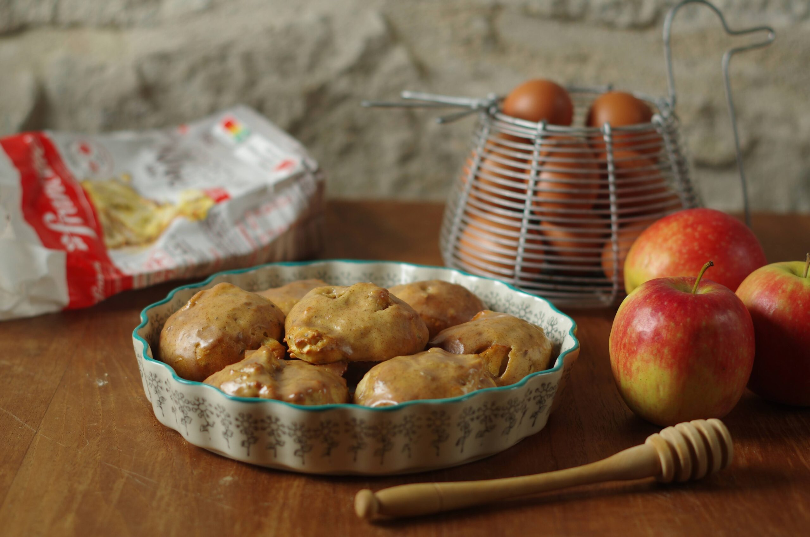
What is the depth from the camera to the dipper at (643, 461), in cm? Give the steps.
Opposite edges: (356, 515), (732, 439)
True span across the view ≈ 17.6 cm
Apparent span = √((732 − 356)² + (515 − 439)²) = 384 px
Focal length ≈ 1680 px
Depth = focal length × true span ÷ apparent span = 1680 × 17.6 ÷ 384 = 77.0 cm
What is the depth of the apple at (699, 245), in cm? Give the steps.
Opposite edges: (624, 264), (766, 259)
True span across the view ≈ 8.3 cm
Apparent span = √((766 − 624)² + (264 − 259)²) = 142 px
Depth = focal length × true span ÷ apparent span = 1680 × 8.3 ÷ 142 = 98.2 cm
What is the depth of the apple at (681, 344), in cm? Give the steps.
Opposite edges: (710, 260), (710, 418)
True span across the view ≈ 8.0 cm
Apparent span = 418 − 260 = 158 px
Depth = focal length × true span ÷ apparent span = 1680 × 8.0 ÷ 158 = 85.1 cm
